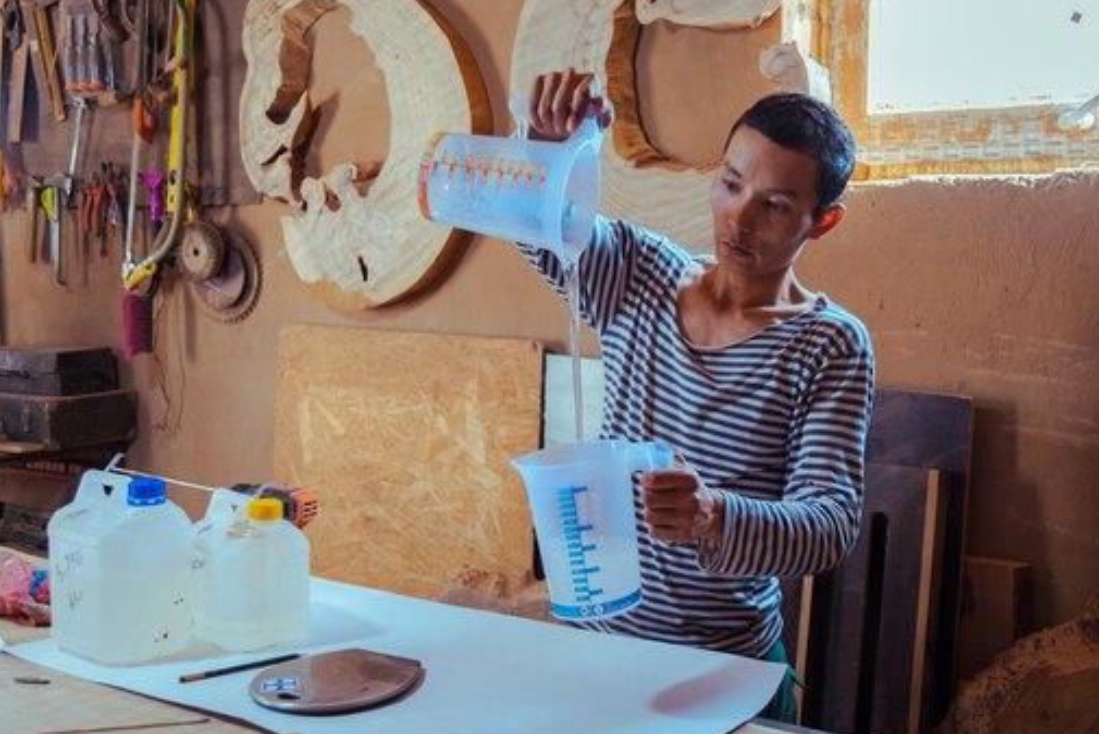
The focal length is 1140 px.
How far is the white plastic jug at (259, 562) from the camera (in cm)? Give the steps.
Opposite edges: (243, 494), (243, 652)
Actual size across the line of sight ≈ 19.9 cm
Size in pixels = 652 − 494 = 158 px
Distance = focal length × actual size / size in pixels = 1140 × 19.9 / 158 = 143.6 cm
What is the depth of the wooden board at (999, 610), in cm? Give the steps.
Opposite edges: (973, 555), (964, 680)
Actual size across the line of sight ≈ 24.5 cm
Size in pixels = √((973 − 964)² + (680 − 555)²) = 125 px
Distance = focal length × actual size / size in pixels = 1140 × 24.5 / 125 = 223.4 cm
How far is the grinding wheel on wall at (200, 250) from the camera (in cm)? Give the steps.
Opposite edges: (199, 219), (199, 281)
Actual size across the line of sight ≈ 18.6 cm
Size in pixels = 281 − 219 = 62 px
Distance = focal length × actual size / size in pixels = 1140 × 18.6 / 62 = 342.0 cm
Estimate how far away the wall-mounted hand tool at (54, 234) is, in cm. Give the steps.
Opposite edges: (53, 183), (56, 283)
Actual size across the line of sight ≈ 33.4 cm
Size in pixels = √((56 − 53)² + (283 − 183)²) = 100 px
Distance = focal length × actual size / size in pixels = 1140 × 33.4 / 100 = 380.8 cm
